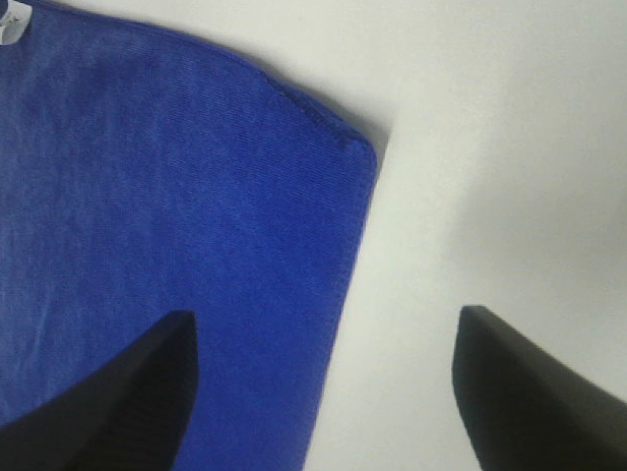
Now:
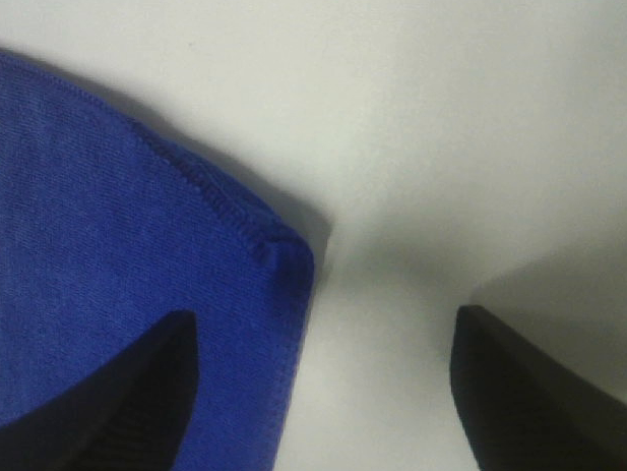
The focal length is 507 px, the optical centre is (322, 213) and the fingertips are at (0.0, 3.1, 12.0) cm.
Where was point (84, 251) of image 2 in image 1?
[217, 166]
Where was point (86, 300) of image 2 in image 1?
[216, 202]
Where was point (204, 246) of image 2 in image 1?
[301, 156]
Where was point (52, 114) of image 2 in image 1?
[201, 71]
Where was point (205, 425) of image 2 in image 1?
[295, 285]
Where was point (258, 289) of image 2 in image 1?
[337, 183]
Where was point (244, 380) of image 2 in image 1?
[324, 250]
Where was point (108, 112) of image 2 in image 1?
[242, 65]
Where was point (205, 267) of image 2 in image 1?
[301, 171]
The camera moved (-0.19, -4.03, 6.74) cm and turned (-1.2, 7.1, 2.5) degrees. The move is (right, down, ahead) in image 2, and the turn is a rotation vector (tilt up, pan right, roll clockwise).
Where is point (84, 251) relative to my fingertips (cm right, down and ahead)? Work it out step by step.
Same point in image 1: (217, 166)
Lens distortion: small
Without the rotation = (217, 166) rotated by (1.2, -7.1, -2.5) degrees = (147, 160)
Disparity in y = 160 - 251 = -91 px
Pixels from centre = 160 - 213 = -53 px
Depth = (focal length × move down - pixels from centre × move ahead) / disparity = (507 × (-4.03) - (-53) × 6.74) / (-91) = (-2043.21 - (-357.22)) / (-91) = -1685.99 / (-91) = 18.5 cm
Right of the camera = (x - centre x) × depth / focal length = (84 - 322) × 18.5 / 507 = -8.7 cm
Down from the camera = (y - centre y) × depth / focal length = (251 - 213) × 18.5 / 507 = 1.4 cm
Offset = (right, down, depth) - fingertips = (-8.7, 1.4, 18.5) - (0.0, 3.1, 12.0) = (-8.7, -1.7, 6.5) cm
Between the fingers? no
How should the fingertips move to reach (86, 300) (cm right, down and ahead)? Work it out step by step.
Same point in image 1: (216, 202)
Lens distortion: small
Without the rotation = (216, 202) rotated by (1.2, -7.1, -2.5) degrees = (148, 197)
Disparity in y = 197 - 300 = -103 px
Pixels from centre = 197 - 213 = -16 px
Depth = (focal length × move down - pixels from centre × move ahead) / disparity = (507 × (-4.03) - (-16) × 6.74) / (-103) = (-2043.21 - (-107.84)) / (-103) = -1935.37 / (-103) = 18.8 cm
Right of the camera = (x - centre x) × depth / focal length = (86 - 322) × 18.8 / 507 = -8.8 cm
Down from the camera = (y - centre y) × depth / focal length = (300 - 213) × 18.8 / 507 = 3.2 cm
Offset = (right, down, depth) - fingertips = (-8.8, 3.2, 18.8) - (0.0, 3.1, 12.0) = (-8.8, 0.1, 6.8) cm
Between the fingers? no
